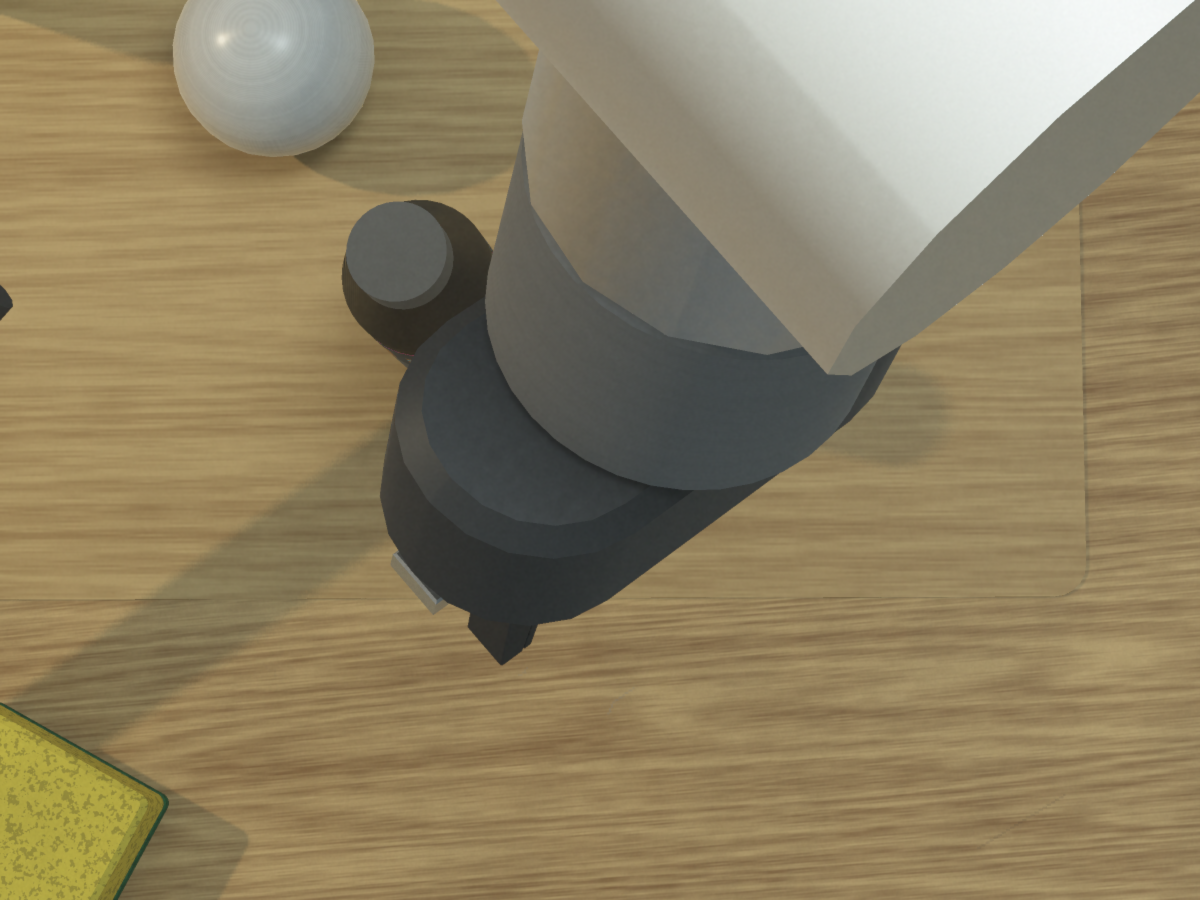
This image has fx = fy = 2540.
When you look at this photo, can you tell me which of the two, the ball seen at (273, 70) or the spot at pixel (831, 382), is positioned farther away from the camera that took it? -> The ball seen at (273, 70).
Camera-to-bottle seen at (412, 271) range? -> Roughly 74.4 cm.
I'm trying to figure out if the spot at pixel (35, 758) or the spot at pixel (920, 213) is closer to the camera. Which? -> The spot at pixel (920, 213).
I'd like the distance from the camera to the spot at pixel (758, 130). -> Roughly 32.5 cm.
